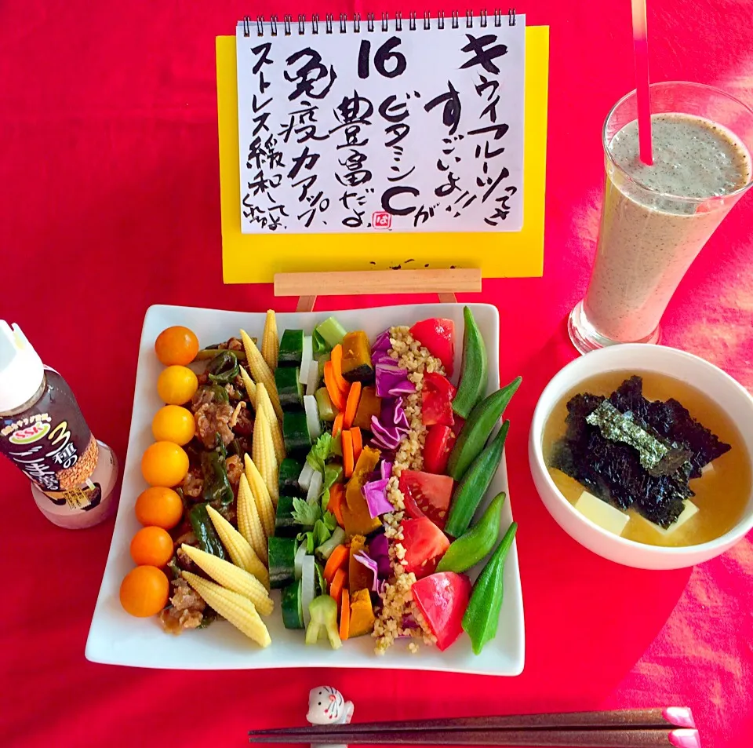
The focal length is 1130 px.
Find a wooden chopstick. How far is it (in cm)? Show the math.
Location: (496, 736)
Opposite edges: (252, 736), (697, 739)
Size in the image = √((697 - 252)² + (739 - 736)²) = 445 px
Real size ≈ 23.8 cm
Depth = focal length × real size / size in the image = 1130 × 23.8 / 445 = 60.4 cm
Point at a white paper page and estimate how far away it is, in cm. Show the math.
Location: (382, 127)
Opposite edges: (238, 132), (521, 120)
Size in the image = √((521 - 238)² + (132 - 120)²) = 283 px
Real size ≈ 17.1 cm
Depth = focal length × real size / size in the image = 1130 × 17.1 / 283 = 68.3 cm
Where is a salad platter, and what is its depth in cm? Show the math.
Location: (318, 498)
Opposite edges: (111, 545), (503, 457)
Size in the image = √((503 - 111)² + (545 - 457)²) = 402 px
Real size ≈ 23.2 cm
Depth = focal length × real size / size in the image = 1130 × 23.2 / 402 = 65.2 cm
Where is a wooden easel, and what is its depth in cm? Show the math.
Location: (376, 283)
Opposite edges: (274, 286), (480, 280)
Size in the image = √((480 - 274)² + (286 - 280)²) = 206 px
Real size ≈ 13.3 cm
Depth = focal length × real size / size in the image = 1130 × 13.3 / 206 = 73.0 cm
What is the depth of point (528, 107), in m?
0.681
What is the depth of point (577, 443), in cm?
66.2
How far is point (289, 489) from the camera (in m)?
0.663
